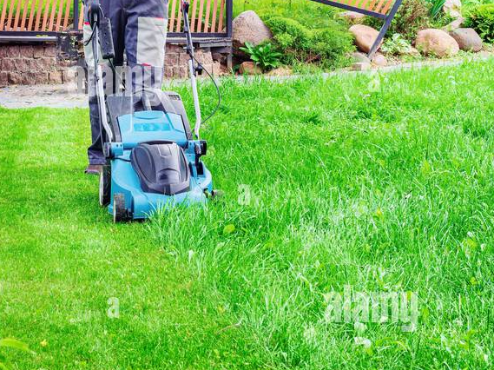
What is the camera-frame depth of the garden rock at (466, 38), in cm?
1124.2
